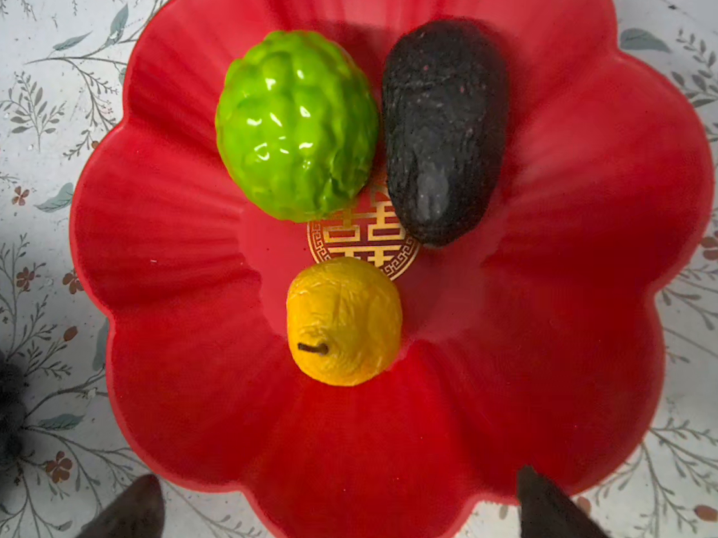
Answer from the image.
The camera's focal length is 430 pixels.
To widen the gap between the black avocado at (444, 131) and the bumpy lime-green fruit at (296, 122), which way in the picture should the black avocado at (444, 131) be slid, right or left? Right
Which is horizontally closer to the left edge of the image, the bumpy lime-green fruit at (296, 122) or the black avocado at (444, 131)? The bumpy lime-green fruit
